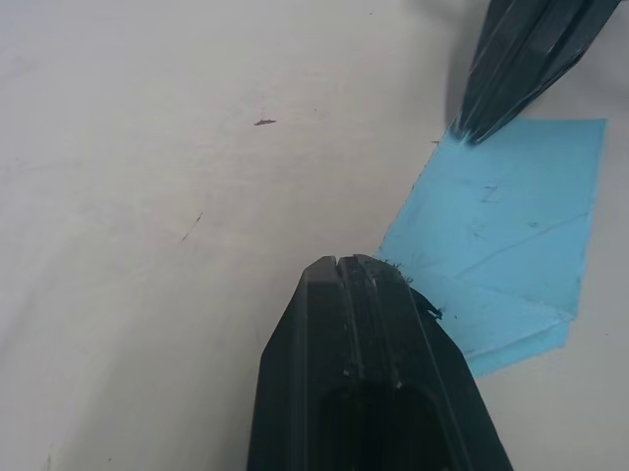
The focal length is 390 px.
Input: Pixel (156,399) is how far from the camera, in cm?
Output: 9.3 centimetres or so.
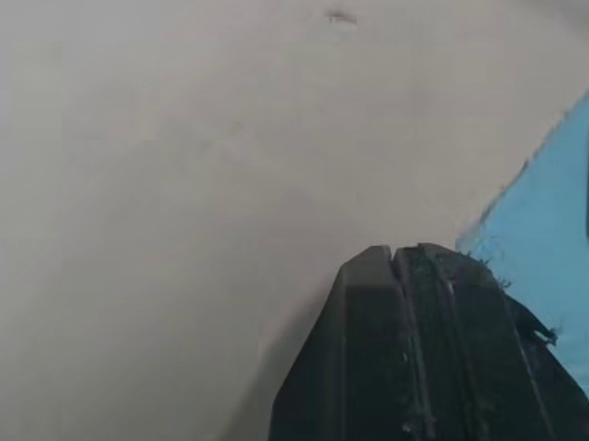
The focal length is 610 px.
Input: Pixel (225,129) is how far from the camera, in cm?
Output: 13.4 centimetres or so.
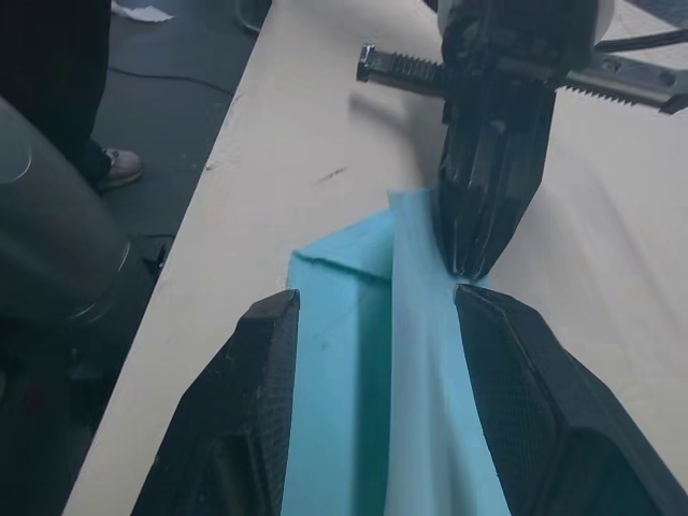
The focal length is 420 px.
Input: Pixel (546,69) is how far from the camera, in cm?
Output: 13.9 centimetres or so.
